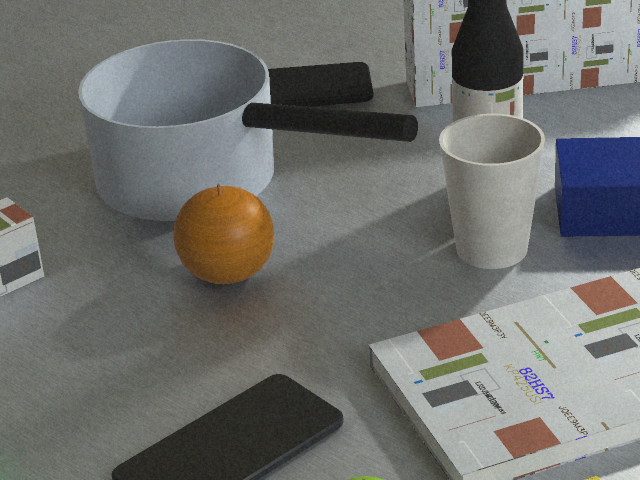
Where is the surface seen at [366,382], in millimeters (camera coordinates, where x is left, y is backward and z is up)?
(-35, -1182, -107)

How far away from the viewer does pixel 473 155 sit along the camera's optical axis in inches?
51.61

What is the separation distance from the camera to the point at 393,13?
5.646 ft

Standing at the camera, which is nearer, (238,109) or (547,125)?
(238,109)

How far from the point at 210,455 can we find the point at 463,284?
11.14 inches

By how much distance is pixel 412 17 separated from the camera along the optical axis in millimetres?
1491

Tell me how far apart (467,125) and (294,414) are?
30.3cm

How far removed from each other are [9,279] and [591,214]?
0.486m

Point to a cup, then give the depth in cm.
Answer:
(492, 189), 124.5 cm

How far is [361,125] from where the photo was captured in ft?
4.214

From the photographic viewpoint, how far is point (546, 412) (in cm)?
111.0

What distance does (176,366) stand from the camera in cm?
121.3

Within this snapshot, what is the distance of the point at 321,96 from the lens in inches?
61.08

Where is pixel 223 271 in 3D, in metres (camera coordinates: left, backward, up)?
(0.077, -1.266, -0.025)

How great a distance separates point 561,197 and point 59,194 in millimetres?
456

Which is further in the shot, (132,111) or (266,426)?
(132,111)

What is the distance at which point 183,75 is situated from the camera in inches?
58.80

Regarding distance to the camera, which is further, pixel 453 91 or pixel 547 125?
pixel 547 125
